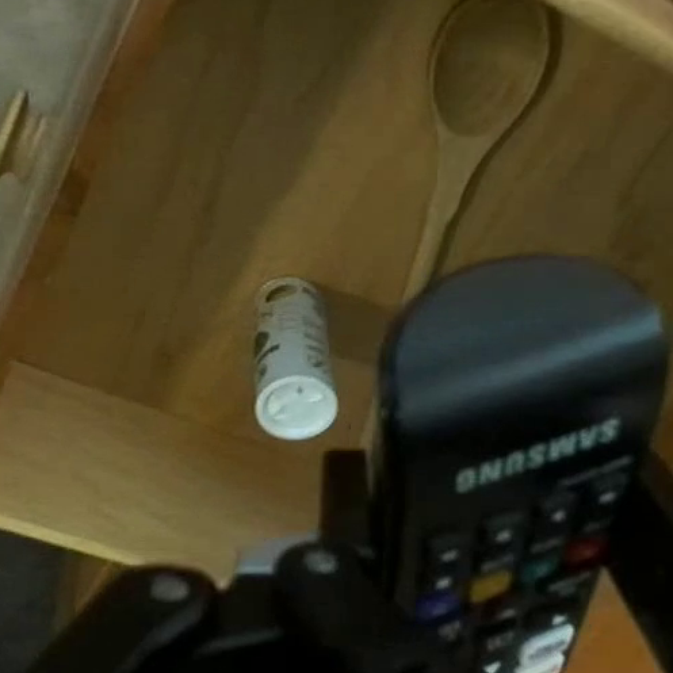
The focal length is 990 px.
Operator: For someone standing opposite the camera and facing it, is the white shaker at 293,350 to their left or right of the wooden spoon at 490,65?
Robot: Right.
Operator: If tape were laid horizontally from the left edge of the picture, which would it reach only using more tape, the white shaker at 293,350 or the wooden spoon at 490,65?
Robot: The wooden spoon.
